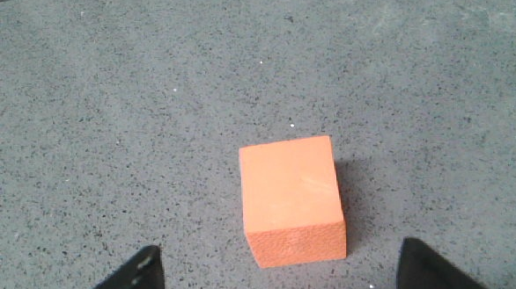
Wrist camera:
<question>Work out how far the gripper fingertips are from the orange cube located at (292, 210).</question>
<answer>Something like 5.1in.</answer>
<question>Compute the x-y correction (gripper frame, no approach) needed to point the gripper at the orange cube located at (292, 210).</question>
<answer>You'd move 0.2in to the right and 1.7in down.</answer>
